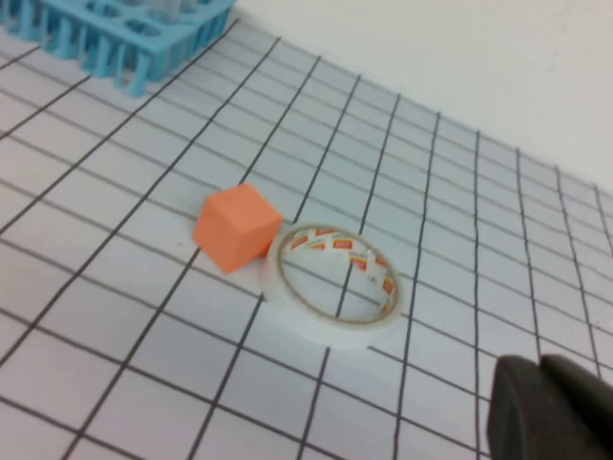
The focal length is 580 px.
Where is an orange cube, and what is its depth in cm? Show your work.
Position in the image: (237, 227)
Opposite edges: (207, 255), (264, 198)
Size in pixels = sqrt((264 - 207)**2 + (255 - 198)**2) = 81 px
Real size ~ 4.9 cm
Depth = focal length * real size / size in pixels = 580 * 4.9 / 81 = 35.1 cm
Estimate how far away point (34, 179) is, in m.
0.350
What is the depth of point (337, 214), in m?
0.437
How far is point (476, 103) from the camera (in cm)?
61.6
